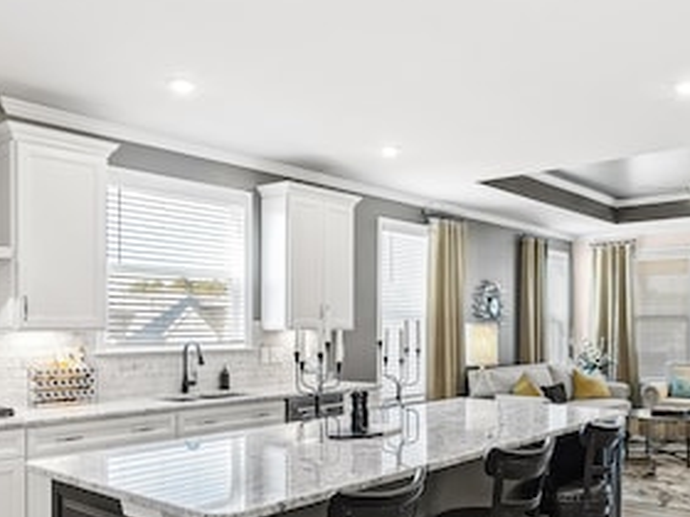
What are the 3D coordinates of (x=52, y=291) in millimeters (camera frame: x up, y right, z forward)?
(-221, -1739, 4455)

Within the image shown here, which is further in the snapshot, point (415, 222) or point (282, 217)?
point (415, 222)

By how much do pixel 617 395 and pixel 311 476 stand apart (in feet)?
24.9

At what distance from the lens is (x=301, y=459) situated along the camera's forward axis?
2.74 meters

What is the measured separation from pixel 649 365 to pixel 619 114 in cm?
612

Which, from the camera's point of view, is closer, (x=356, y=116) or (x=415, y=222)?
(x=356, y=116)

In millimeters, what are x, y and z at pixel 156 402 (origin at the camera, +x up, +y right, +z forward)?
(-953, -1214, 4712)

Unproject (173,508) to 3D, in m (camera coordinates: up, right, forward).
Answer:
(-0.71, -0.48, 2.01)

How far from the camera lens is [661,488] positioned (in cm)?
596

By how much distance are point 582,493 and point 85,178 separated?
3449 mm

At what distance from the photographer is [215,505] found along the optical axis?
6.62 feet

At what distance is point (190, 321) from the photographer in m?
5.51

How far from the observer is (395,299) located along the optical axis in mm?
7332

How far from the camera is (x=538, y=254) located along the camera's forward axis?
944cm

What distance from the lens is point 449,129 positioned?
5125mm

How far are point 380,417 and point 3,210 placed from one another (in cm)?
251

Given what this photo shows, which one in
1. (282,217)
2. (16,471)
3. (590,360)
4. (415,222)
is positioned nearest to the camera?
(16,471)

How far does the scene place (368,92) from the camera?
14.3 ft

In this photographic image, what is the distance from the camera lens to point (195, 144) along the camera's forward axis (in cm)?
551

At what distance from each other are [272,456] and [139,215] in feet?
9.51

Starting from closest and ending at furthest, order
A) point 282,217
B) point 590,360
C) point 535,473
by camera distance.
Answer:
point 535,473, point 282,217, point 590,360

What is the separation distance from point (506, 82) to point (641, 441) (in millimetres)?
5815

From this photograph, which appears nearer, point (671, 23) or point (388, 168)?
point (671, 23)
